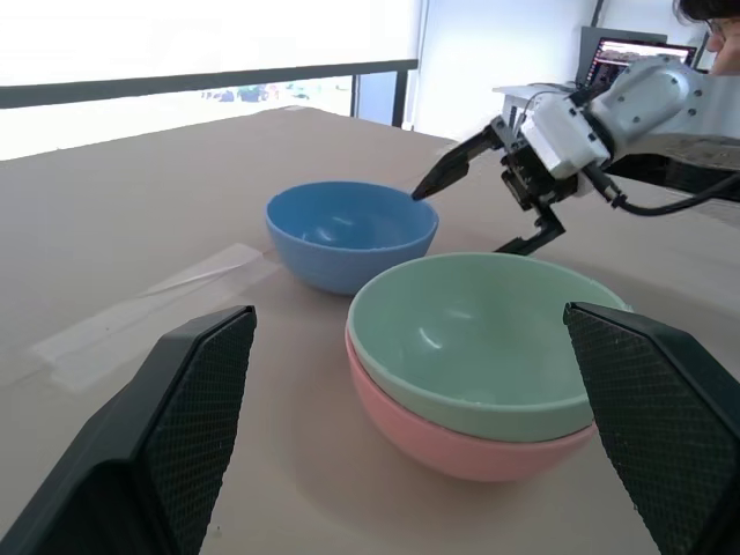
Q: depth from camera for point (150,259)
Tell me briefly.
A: 15.6in or so.
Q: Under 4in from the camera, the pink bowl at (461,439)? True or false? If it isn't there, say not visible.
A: false
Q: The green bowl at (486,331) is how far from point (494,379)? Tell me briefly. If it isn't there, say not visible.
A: About 1.2in, straight-line.
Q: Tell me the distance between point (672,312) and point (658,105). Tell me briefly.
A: Somewhere around 6.5in.
